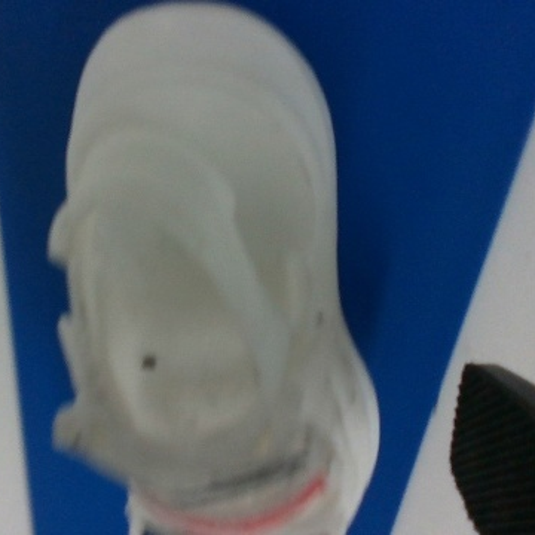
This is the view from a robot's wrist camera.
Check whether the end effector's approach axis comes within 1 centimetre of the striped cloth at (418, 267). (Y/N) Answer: No striped cloth in view.
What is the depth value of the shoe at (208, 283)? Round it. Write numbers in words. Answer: Thirteen centimetres.
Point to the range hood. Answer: Can't see any range hood.
